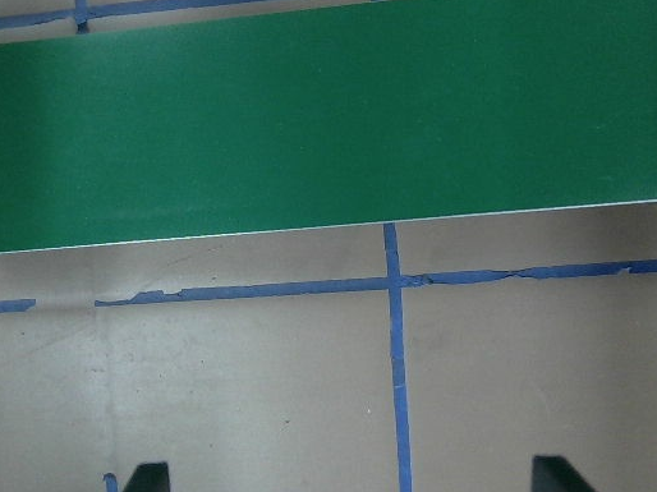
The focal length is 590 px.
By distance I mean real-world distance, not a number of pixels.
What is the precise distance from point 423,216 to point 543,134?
95mm

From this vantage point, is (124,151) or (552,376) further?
(552,376)

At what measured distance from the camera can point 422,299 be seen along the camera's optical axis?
478 mm

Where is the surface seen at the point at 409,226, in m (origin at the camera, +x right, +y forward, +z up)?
(0.064, 0.477, 0.015)

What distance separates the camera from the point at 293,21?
41.1 centimetres

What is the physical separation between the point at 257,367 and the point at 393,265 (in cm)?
13.9

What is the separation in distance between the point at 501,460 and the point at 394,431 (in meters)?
0.09

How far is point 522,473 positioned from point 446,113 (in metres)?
0.29

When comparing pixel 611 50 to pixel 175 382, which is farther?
pixel 175 382

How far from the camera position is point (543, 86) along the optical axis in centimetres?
40.3

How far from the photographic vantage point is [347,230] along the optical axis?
480 mm

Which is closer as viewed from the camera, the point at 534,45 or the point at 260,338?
the point at 534,45

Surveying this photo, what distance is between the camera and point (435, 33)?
1.328 feet

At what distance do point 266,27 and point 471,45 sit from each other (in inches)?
5.47

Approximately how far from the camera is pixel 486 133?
40.4 cm

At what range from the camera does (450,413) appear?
0.48 m

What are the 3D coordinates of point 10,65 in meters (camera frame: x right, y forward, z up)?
(-0.228, 0.420, 0.130)

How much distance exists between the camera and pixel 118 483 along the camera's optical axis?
49.1 cm

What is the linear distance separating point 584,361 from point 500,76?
0.763 feet

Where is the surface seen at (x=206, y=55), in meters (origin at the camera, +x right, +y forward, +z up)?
(-0.085, 0.414, 0.133)

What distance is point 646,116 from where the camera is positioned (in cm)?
40.0
